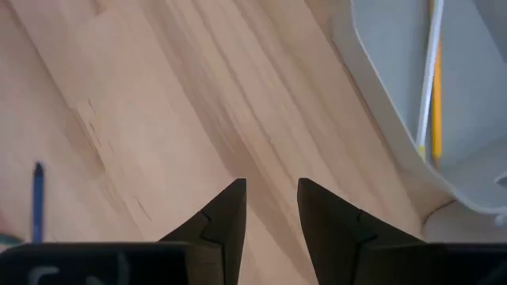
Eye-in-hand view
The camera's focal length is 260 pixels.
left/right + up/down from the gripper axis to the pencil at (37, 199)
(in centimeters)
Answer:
left: 23.4 centimeters, then down: 9.1 centimeters
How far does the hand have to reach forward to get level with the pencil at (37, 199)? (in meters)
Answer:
roughly 0.133 meters
